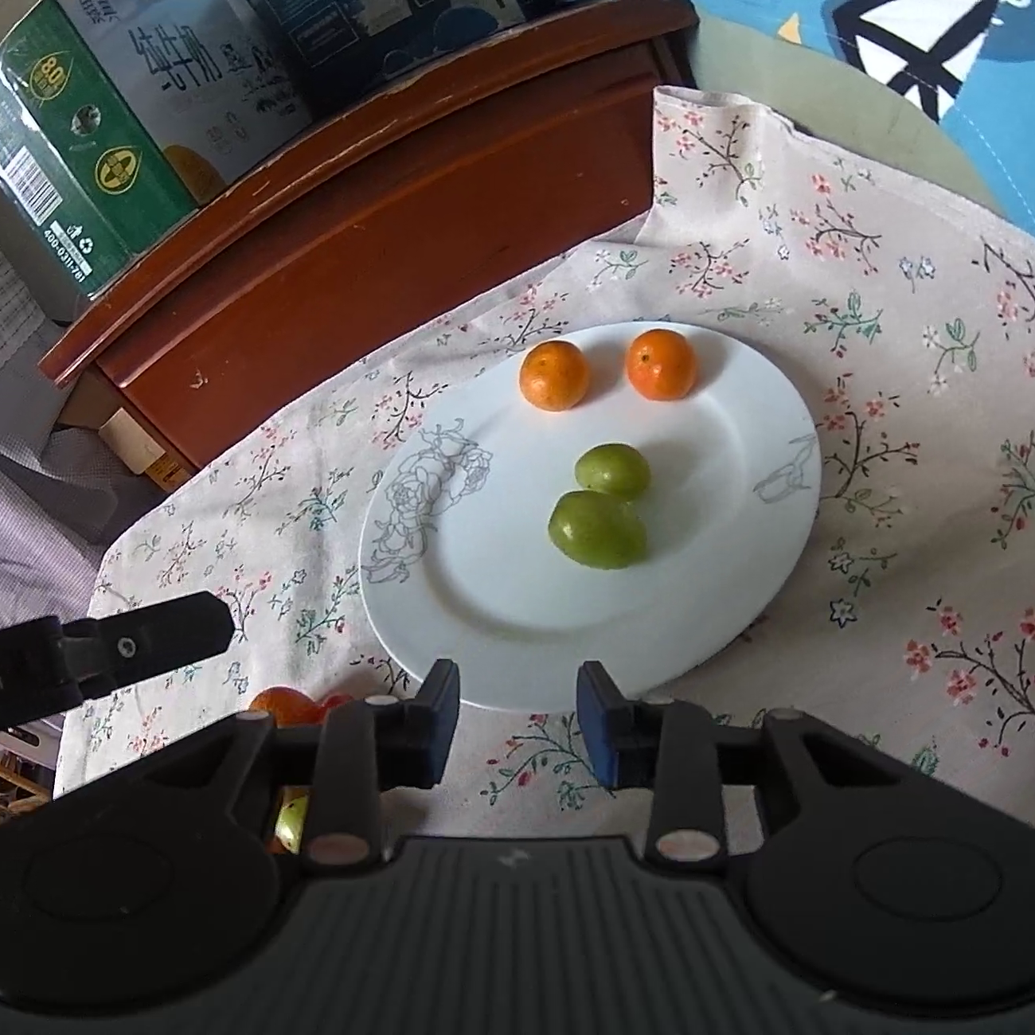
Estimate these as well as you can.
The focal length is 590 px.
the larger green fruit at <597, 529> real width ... 3.7 centimetres
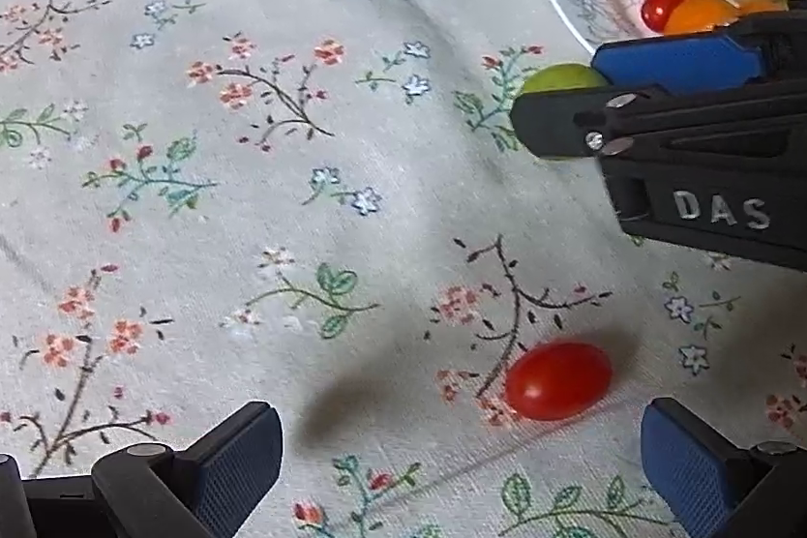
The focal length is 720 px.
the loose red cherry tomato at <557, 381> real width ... 2.7 centimetres
